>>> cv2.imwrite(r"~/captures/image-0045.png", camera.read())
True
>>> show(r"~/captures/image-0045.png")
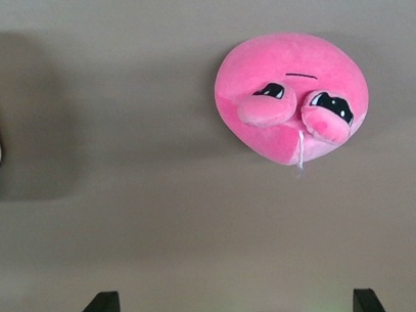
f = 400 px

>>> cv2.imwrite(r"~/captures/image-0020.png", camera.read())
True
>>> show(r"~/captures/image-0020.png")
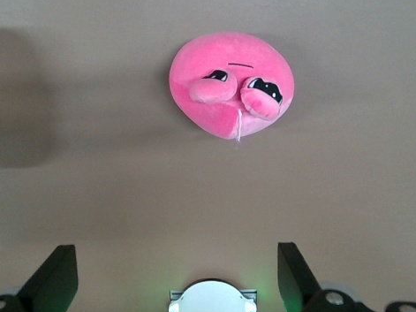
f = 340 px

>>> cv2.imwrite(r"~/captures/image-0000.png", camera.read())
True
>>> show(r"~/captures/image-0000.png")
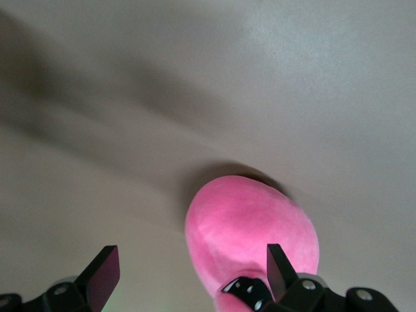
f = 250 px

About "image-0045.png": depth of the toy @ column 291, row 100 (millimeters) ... 387
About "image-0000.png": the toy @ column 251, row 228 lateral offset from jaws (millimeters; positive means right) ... +54
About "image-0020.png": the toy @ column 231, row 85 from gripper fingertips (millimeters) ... 276
